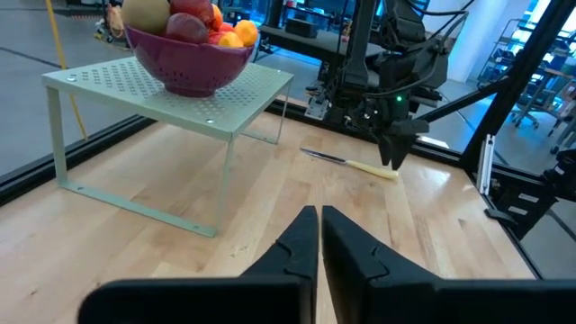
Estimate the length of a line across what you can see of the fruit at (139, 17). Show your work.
True size ≈ 4.9 cm
Opposite edges: (121, 17), (169, 17)
Apparent size = 169 - 121 = 48 px
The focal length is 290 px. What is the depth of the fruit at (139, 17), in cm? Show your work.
Depth = focal length * true size / apparent size = 290 * 4.9 / 48 = 29.6 cm
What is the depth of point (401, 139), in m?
0.532
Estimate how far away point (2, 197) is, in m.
0.345
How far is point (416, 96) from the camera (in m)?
1.078
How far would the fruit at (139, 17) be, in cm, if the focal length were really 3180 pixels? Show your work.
Depth = focal length * true size / apparent size = 3180 * 4.9 / 48 = 324.6 cm
